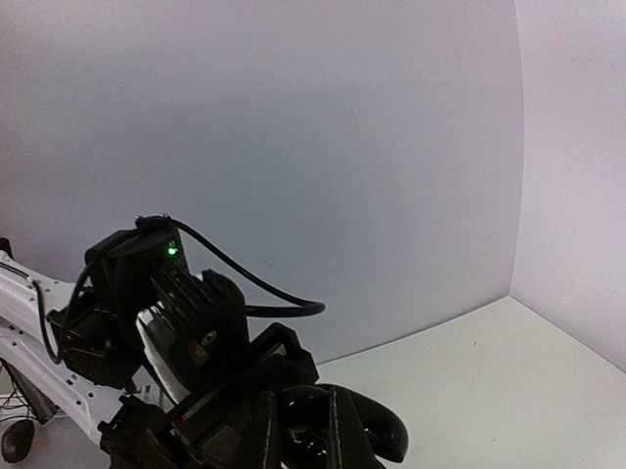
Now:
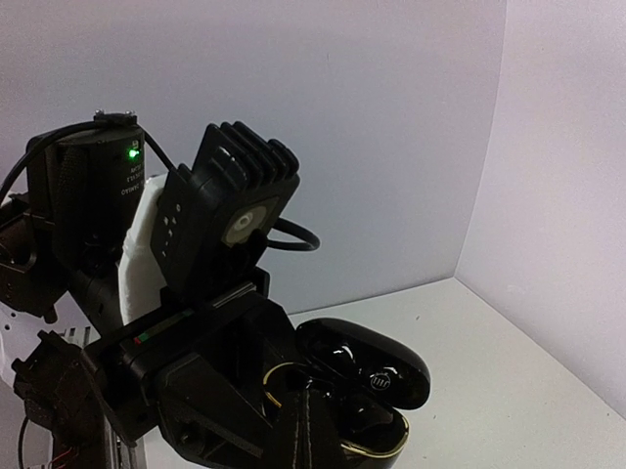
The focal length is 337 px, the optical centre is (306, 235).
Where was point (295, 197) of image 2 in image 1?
[343, 246]
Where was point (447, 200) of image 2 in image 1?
[492, 222]
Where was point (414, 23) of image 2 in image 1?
[429, 57]
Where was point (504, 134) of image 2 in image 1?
[537, 146]
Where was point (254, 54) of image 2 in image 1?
[283, 119]
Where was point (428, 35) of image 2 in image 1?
[446, 65]
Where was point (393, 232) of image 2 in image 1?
[442, 262]
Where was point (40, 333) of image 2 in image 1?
[121, 397]
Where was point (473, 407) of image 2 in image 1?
[531, 426]
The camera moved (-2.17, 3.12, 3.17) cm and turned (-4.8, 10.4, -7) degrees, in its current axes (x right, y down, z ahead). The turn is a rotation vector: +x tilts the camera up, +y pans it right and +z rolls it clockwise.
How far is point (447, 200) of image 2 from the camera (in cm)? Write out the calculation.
Same point in image 1: (492, 222)
Lens distortion: too large to triangulate
Estimated depth ≈ 65.9 cm
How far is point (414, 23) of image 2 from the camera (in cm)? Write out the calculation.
Same point in image 1: (429, 57)
Lens distortion: too large to triangulate
Estimated depth ≈ 45.8 cm
